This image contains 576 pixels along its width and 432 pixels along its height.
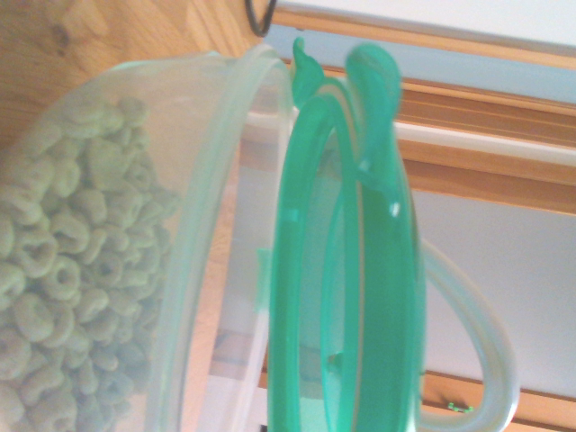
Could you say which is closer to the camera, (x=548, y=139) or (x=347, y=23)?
(x=347, y=23)

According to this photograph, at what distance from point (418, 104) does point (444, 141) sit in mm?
202

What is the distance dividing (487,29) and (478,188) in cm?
118.2

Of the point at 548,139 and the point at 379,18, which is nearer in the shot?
the point at 379,18

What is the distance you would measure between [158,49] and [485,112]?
172.1 cm

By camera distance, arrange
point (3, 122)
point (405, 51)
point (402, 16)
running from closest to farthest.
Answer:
point (3, 122), point (402, 16), point (405, 51)

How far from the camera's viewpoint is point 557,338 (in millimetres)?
2049

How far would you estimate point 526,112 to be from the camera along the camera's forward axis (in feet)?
6.040

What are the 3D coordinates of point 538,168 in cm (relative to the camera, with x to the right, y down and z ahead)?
(91.2, -15.5, 201.7)

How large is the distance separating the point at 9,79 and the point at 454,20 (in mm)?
889

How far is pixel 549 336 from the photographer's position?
2051mm

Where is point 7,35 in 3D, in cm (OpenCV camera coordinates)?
(-9.5, -5.9, 18.6)

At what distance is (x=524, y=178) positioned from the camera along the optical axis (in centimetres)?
204.0

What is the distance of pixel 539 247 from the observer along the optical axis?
2.053 metres

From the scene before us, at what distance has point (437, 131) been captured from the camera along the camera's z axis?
190.1 centimetres

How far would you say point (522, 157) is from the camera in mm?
1999

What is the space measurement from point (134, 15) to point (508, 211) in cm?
199.9

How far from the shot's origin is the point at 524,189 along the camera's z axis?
6.692 ft

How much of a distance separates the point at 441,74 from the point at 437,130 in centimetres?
22.7

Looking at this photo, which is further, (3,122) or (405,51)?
(405,51)

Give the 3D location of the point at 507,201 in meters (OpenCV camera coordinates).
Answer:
(0.809, -0.037, 2.045)

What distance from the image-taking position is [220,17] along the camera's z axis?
1.366 ft

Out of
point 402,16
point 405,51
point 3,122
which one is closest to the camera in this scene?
point 3,122
